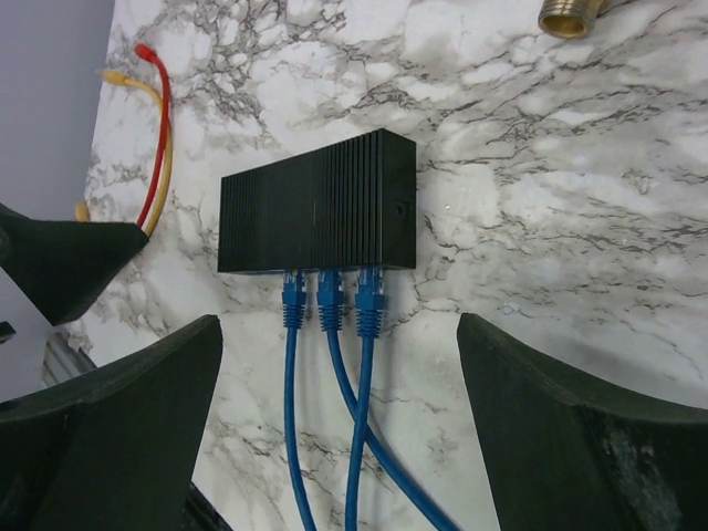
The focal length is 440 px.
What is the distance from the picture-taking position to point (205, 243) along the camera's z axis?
354 mm

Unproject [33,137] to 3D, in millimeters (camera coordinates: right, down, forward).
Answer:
(-412, -166, 547)

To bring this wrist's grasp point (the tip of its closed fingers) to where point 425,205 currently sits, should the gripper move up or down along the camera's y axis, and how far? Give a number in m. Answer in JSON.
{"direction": "up", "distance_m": 0.051}

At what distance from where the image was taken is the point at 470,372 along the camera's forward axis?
0.436 feet

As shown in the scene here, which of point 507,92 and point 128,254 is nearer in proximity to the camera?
point 507,92

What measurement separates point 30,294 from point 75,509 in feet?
0.709

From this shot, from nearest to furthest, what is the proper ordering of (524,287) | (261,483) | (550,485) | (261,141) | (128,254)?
(550,485) < (524,287) < (128,254) < (261,483) < (261,141)

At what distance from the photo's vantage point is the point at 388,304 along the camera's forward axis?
0.755 feet

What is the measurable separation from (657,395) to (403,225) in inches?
4.84

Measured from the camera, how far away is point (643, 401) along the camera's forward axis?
74 millimetres

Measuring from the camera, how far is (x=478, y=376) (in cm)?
12.4

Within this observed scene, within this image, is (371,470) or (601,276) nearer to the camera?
(601,276)

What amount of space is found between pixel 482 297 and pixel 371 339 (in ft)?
0.194

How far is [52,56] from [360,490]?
0.628 metres

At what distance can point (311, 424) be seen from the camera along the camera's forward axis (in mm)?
262

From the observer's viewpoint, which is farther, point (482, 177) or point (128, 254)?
point (128, 254)

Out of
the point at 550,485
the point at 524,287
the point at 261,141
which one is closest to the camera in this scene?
the point at 550,485

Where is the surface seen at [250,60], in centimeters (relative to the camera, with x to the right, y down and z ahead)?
(-8.1, -15.9, 33.0)

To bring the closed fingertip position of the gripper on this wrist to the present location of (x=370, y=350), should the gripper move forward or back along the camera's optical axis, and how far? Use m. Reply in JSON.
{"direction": "forward", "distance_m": 0.070}

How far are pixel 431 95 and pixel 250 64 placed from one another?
0.175m

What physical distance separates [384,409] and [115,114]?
1.582 ft

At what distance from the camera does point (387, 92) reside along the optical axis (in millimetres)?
240

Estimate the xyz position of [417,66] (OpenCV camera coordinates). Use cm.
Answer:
(3.2, -10.6, 22.7)

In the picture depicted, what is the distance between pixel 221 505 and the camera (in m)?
0.318

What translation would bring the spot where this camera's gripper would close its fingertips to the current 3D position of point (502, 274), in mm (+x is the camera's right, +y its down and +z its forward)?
(70, -17, 41)

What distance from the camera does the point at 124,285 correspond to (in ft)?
1.499

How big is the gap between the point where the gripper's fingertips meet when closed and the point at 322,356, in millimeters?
116
